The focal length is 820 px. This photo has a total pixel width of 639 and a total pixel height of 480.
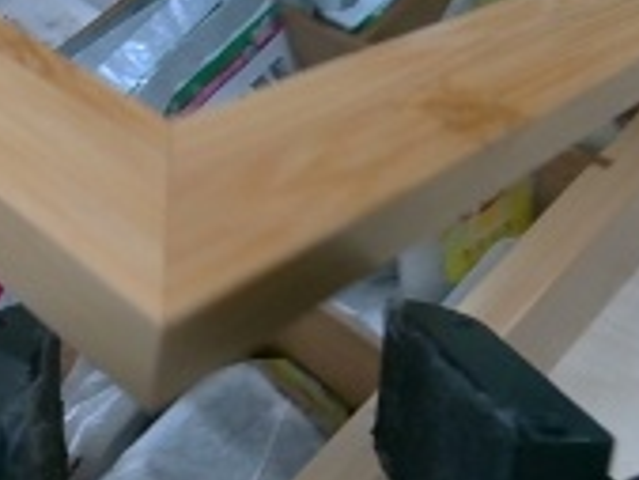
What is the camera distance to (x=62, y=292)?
72 mm

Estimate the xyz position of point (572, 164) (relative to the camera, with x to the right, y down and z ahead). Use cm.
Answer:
(5.7, -1.7, 20.7)

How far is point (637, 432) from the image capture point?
243mm

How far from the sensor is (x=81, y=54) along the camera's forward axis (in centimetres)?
22.5

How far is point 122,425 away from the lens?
183 mm

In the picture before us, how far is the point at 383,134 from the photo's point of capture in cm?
9.6

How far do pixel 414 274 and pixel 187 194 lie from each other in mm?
130

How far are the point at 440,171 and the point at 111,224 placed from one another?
0.038 metres

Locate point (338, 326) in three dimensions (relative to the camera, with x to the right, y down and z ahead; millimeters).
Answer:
(4, 19, 185)

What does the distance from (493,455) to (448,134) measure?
0.040 m

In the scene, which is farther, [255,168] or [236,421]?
[236,421]

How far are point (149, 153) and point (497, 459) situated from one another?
0.142 ft

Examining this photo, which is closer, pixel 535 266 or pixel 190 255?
pixel 190 255

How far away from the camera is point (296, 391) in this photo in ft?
0.653

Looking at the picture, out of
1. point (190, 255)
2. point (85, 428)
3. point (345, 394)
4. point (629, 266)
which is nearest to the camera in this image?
point (190, 255)

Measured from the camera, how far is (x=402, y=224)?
93 mm

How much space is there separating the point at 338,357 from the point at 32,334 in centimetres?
11.6

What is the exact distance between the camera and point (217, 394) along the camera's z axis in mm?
190

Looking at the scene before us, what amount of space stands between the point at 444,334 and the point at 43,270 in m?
0.042

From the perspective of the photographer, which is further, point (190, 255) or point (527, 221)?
point (527, 221)

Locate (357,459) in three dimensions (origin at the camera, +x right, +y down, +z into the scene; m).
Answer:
(0.007, 0.042, 0.160)

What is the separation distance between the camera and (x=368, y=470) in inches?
6.24

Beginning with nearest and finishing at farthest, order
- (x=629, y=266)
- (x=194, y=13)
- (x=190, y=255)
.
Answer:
(x=190, y=255) < (x=194, y=13) < (x=629, y=266)
